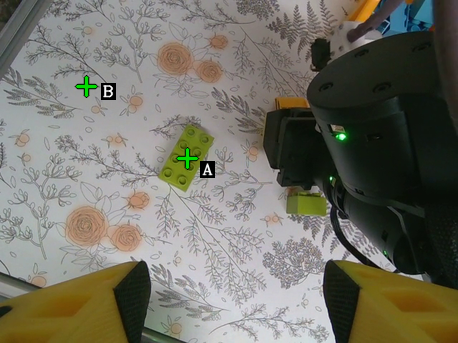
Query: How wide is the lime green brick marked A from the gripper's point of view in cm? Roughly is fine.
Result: 3
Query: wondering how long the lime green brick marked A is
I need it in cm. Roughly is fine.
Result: 6
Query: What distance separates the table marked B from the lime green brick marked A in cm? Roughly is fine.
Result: 13
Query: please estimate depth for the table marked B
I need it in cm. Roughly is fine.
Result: 29
